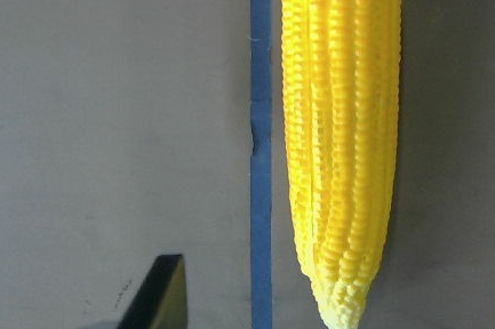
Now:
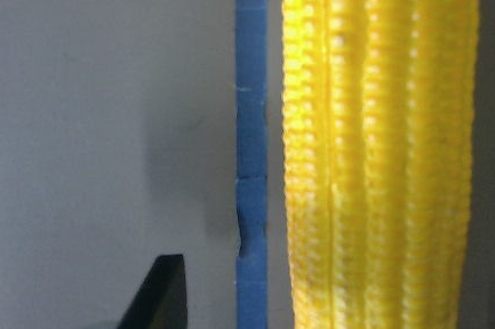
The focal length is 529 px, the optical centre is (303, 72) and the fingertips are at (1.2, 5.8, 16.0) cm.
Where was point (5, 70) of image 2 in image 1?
[96, 28]
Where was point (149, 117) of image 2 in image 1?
[192, 59]
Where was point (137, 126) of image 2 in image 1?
[184, 65]
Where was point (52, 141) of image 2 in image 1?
[126, 75]
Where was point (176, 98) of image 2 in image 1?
[211, 46]
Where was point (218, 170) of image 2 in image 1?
[238, 96]
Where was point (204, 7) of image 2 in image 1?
out of view
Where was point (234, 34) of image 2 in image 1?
[250, 3]
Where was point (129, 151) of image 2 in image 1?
[178, 82]
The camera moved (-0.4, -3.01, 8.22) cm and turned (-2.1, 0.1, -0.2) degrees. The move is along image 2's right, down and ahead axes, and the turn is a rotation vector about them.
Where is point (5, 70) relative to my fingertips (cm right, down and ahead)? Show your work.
In image 1: (96, 28)
Lens distortion: small
Without the rotation = (96, 28) rotated by (2.1, -0.1, 0.2) degrees = (94, 8)
Parallax in x = 94 - 5 = 89 px
Pixels from centre = 94 - 303 = -209 px
Depth = (focal length · move right - pixels from centre · move ahead) / parallax = (529 · (-0.4) - (-209) · 8.22) / 89 = (-211.6 - (-1717.98)) / 89 = 1506.38 / 89 = 16.9 cm
Right of the camera = (x - centre x) · depth / focal length = (5 - 303) · 16.9 / 529 = -9.5 cm
Down from the camera = (y - centre y) · depth / focal length = (70 - 72) · 16.9 / 529 = -0.1 cm
From the fingertips = (right, down, depth) - fingertips = (-9.5, -0.1, 16.9) - (1.2, 5.8, 16.0) = (-10.7, -5.9, 0.9) cm
Is that point where the fingertips would close? no
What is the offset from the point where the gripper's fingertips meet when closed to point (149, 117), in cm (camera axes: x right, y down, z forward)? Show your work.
In image 1: (192, 59)
Lens distortion: small
Without the rotation = (192, 59) rotated by (2.1, -0.1, 0.2) degrees = (191, 39)
Parallax in y = 39 - 117 = -78 px
Pixels from centre = 39 - 72 = -33 px
Depth = (focal length · move down - pixels from centre · move ahead) / parallax = (529 · (-3.01) - (-33) · 8.22) / (-78) = (-1592.29 - (-271.26)) / (-78) = -1321.03 / (-78) = 16.9 cm
Right of the camera = (x - centre x) · depth / focal length = (149 - 303) · 16.9 / 529 = -4.9 cm
Down from the camera = (y - centre y) · depth / focal length = (117 - 72) · 16.9 / 529 = 1.4 cm
From the fingertips = (right, down, depth) - fingertips = (-4.9, 1.4, 16.9) - (1.2, 5.8, 16.0) = (-6.1, -4.4, 0.9) cm
Is that point where the fingertips would close? no
